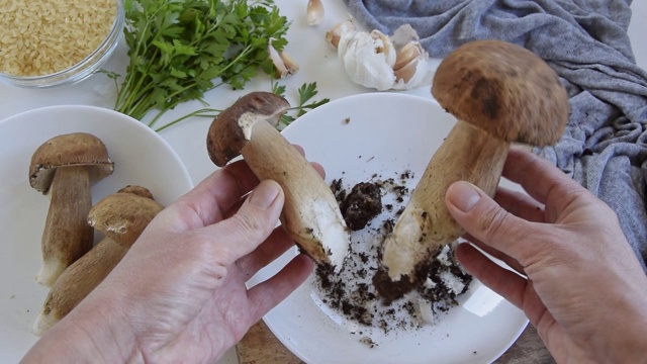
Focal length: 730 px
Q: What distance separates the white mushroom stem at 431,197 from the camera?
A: It's roughly 43.2 cm from the lens.
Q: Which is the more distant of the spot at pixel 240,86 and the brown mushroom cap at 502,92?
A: Farther: the spot at pixel 240,86
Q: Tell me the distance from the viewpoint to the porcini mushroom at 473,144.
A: 41.7 cm or so.
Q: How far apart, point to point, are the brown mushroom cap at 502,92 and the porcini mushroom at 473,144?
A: roughly 5.0 cm
